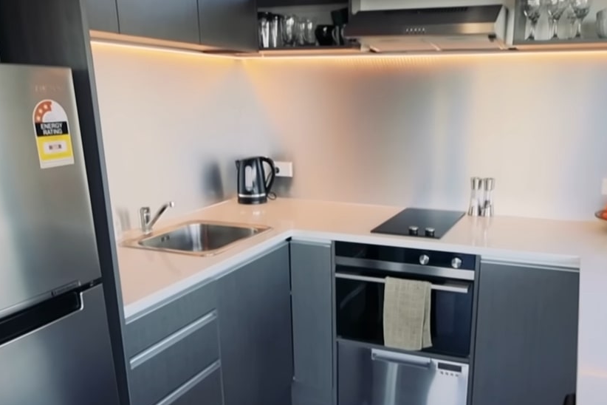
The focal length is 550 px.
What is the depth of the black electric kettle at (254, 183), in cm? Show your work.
Opposite edges: (256, 156), (256, 203)
Actual size ≈ 26.0 cm
Size in pixels = 203 - 156 = 47 px
Distance = focal length × actual size / size in pixels = 550 × 26.0 / 47 = 304.3 cm
